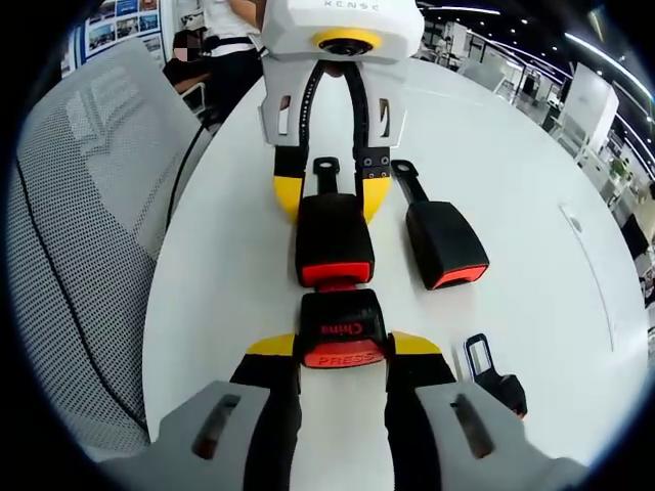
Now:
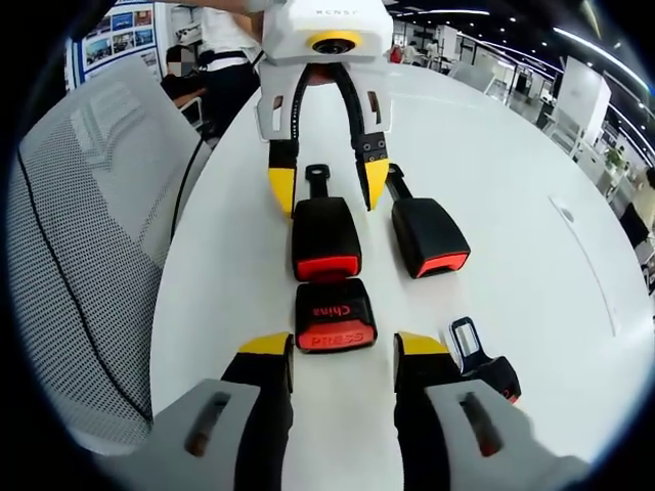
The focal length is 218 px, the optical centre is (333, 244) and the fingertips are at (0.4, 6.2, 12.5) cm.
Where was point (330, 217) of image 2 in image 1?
[339, 219]
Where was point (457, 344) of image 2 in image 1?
[470, 362]
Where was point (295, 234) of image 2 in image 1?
[299, 237]
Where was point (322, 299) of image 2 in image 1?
[331, 311]
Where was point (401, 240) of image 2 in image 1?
[416, 248]
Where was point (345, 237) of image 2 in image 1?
[356, 242]
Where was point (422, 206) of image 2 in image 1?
[439, 210]
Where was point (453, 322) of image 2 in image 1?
[468, 339]
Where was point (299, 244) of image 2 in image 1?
[304, 248]
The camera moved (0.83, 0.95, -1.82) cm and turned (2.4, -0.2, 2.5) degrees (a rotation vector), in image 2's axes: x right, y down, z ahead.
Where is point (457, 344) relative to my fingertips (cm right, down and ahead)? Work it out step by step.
Match in image 1: (470, 362)
Lens distortion: too large to triangulate
Depth ≈ 13.2 cm
Right of the camera ≈ 9.3 cm
Down from the camera ≈ 7.5 cm
Offset = (right, down, depth) - fingertips = (9.3, 7.5, 13.2) - (0.4, 6.2, 12.5) = (8.9, 1.3, 0.7) cm
Would the fingertips close on that exact spot? no
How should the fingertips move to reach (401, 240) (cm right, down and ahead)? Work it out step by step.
Match in image 1: (416, 248)
Lens distortion: too large to triangulate
Depth ≈ 17.9 cm
Right of the camera ≈ 5.8 cm
Down from the camera ≈ -0.3 cm
Offset = (right, down, depth) - fingertips = (5.8, -0.3, 17.9) - (0.4, 6.2, 12.5) = (5.4, -6.5, 5.4) cm
Would the fingertips close on that exact spot? no
